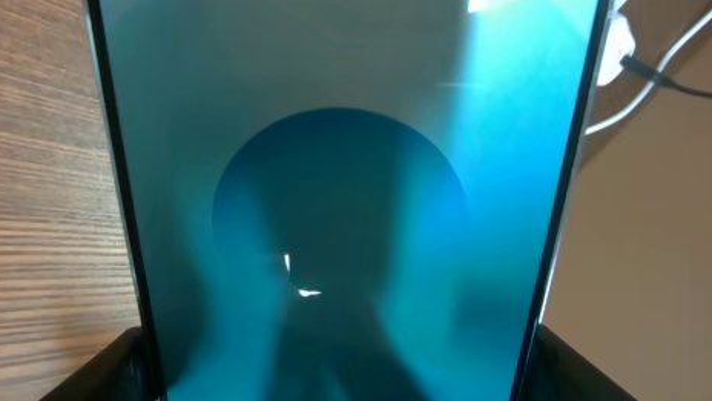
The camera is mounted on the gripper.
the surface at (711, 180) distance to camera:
26.2 inches.
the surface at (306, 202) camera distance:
3.0 inches.
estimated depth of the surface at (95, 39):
2.6 inches.
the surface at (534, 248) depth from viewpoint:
3.2 inches.
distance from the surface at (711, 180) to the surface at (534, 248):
28.8 inches.
